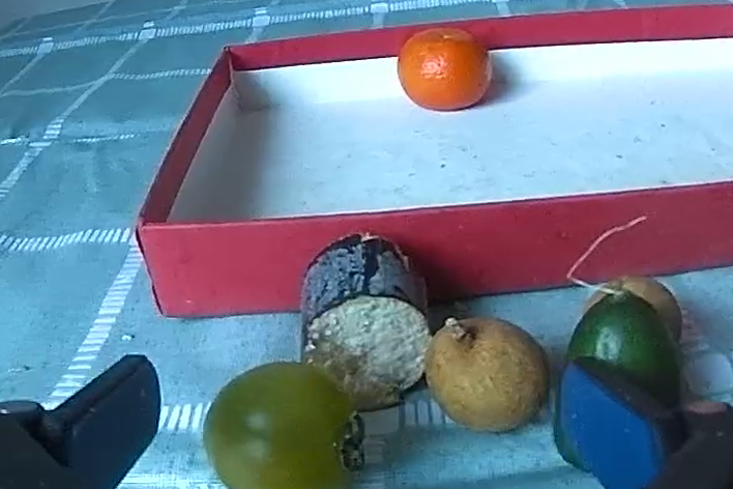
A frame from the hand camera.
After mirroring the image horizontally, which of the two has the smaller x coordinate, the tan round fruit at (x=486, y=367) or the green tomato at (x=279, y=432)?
the tan round fruit
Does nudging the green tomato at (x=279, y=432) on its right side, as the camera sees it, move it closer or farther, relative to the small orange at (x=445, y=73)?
farther
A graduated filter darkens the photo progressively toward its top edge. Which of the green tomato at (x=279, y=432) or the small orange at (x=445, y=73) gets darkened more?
the small orange
